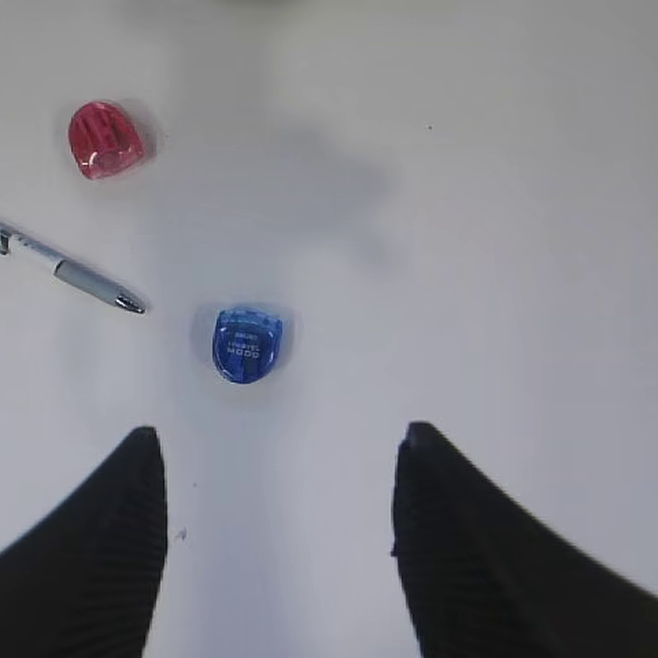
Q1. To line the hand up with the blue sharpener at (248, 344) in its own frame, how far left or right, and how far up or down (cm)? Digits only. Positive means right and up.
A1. [-1.1, -10.1]

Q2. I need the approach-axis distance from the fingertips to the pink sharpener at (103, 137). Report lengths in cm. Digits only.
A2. 29.4

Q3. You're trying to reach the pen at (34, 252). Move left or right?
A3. left

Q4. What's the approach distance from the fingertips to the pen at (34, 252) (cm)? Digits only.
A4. 27.6

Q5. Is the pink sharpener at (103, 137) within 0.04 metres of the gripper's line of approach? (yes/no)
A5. No

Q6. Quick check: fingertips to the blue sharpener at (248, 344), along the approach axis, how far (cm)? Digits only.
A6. 22.8

